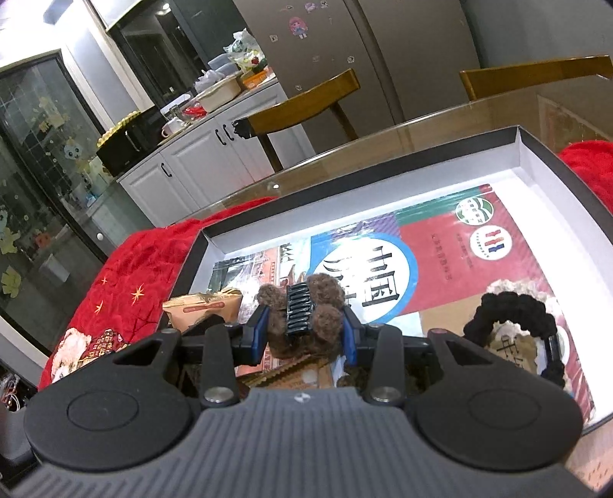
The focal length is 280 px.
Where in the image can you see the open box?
(544, 149)

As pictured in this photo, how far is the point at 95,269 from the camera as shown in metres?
1.53

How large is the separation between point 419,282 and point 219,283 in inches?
6.95

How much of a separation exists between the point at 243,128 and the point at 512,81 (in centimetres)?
83.8

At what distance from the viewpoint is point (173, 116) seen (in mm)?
1663

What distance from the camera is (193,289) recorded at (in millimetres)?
248

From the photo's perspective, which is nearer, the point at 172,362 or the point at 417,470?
the point at 417,470

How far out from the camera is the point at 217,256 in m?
0.28

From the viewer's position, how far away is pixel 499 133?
0.18 meters

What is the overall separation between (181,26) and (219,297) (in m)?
2.17

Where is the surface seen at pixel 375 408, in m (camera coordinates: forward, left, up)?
(0.052, -0.015, -0.035)

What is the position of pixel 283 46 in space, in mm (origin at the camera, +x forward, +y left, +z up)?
(966, 81, 800)

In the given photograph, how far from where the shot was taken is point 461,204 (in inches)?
7.57

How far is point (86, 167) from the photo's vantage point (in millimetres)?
1614

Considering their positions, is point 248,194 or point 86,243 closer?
point 248,194

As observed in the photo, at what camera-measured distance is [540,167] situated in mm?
158

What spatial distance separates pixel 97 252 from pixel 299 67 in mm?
1640
